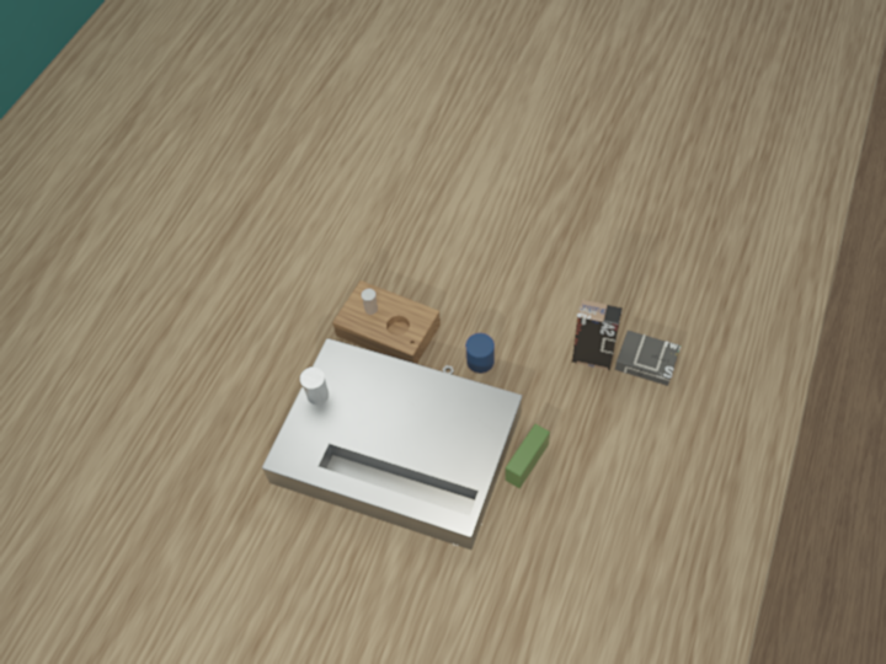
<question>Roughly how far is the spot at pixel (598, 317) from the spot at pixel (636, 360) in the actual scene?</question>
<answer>~0.081 m</answer>
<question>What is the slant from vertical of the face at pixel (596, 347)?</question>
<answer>~0 degrees</answer>
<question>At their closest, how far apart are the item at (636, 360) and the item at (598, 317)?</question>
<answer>~0.004 m</answer>
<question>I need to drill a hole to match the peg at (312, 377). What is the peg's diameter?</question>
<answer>~0.022 m</answer>
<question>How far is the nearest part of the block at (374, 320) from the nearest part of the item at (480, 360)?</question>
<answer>~0.043 m</answer>
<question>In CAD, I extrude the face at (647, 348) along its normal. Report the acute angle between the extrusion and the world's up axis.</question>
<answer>~0 degrees</answer>
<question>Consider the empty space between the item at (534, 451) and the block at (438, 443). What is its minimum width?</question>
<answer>~0.007 m</answer>
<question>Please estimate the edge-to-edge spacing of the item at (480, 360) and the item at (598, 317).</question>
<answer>~0.078 m</answer>
